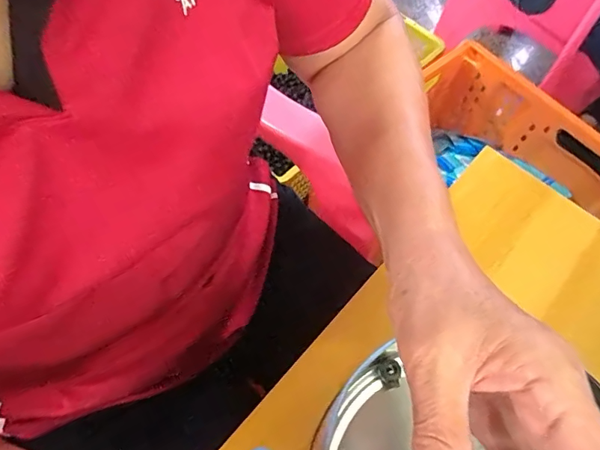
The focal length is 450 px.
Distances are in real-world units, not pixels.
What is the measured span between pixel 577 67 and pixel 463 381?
2.852 ft

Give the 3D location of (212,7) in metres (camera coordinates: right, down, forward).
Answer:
(-0.045, -0.113, 0.236)

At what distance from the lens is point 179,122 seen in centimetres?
24.0

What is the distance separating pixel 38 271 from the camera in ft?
0.747

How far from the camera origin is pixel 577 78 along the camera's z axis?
0.845m

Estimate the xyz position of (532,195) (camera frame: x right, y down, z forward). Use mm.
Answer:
(215, -27, 418)

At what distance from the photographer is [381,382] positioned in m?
0.330

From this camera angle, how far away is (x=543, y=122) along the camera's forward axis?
80.3cm

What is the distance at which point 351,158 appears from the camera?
0.308 meters

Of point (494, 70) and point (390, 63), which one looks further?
point (494, 70)

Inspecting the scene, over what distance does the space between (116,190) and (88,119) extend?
0.137ft

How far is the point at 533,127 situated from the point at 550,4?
8.15 inches

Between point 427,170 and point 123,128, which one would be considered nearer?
point 123,128

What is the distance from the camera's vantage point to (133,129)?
22.2 centimetres

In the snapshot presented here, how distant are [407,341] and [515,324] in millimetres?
43

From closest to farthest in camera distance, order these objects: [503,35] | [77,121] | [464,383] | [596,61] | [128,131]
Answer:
[464,383], [77,121], [128,131], [596,61], [503,35]

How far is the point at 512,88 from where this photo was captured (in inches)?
32.32

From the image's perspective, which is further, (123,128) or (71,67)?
(123,128)

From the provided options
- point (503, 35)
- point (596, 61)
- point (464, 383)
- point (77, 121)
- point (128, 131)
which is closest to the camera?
point (464, 383)

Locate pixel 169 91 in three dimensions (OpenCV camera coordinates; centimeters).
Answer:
(-6.5, -6.7, 22.6)

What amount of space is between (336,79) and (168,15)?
149mm

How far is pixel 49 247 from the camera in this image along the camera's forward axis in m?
0.225

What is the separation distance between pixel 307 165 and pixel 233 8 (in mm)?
270
